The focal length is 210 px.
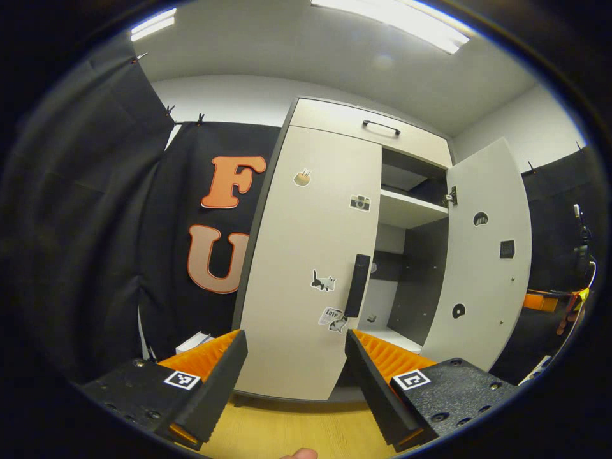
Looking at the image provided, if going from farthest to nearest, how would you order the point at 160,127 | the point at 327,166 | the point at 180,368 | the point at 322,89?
the point at 322,89
the point at 160,127
the point at 327,166
the point at 180,368

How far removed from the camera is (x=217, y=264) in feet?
2.622

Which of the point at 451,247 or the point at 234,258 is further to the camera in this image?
the point at 234,258

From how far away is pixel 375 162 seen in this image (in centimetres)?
47.5

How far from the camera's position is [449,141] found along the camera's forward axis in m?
0.538

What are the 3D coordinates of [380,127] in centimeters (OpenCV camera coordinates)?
(22.2, -34.1, 50.7)

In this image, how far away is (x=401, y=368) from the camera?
7.7 centimetres

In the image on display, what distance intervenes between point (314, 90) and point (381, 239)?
6.476 feet

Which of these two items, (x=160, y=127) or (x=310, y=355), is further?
(x=160, y=127)

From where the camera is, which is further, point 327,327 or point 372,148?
point 372,148

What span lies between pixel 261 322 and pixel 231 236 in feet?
1.737

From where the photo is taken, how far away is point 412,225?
686 millimetres

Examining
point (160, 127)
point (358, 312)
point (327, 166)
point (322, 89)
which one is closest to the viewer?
point (358, 312)

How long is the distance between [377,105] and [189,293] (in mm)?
2586

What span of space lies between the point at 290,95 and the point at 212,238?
1786 mm

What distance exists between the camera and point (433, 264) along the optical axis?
532mm

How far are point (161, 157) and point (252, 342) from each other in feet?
3.235

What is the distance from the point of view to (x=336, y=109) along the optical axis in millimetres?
516

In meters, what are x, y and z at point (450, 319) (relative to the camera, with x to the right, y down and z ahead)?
(0.364, 0.251, 0.366)

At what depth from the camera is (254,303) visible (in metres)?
0.385

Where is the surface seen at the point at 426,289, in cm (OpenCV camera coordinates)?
(37.9, 21.0, 53.1)

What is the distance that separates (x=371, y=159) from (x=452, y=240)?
329 mm

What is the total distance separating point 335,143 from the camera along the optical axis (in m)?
0.482
